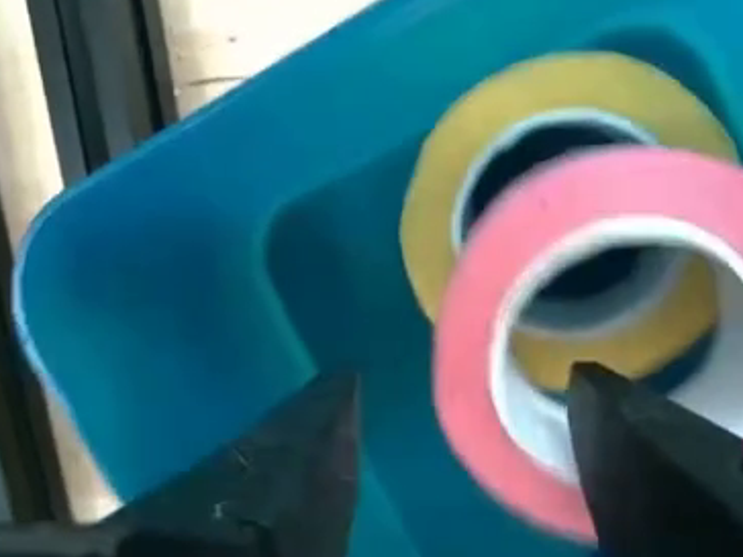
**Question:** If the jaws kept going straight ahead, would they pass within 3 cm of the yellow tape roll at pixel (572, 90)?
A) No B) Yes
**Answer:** A

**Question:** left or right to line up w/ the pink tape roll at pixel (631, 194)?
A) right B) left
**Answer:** A

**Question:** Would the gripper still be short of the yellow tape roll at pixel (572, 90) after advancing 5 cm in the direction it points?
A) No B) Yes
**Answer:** A

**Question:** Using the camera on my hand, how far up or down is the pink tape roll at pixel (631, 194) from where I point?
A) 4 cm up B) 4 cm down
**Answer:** A

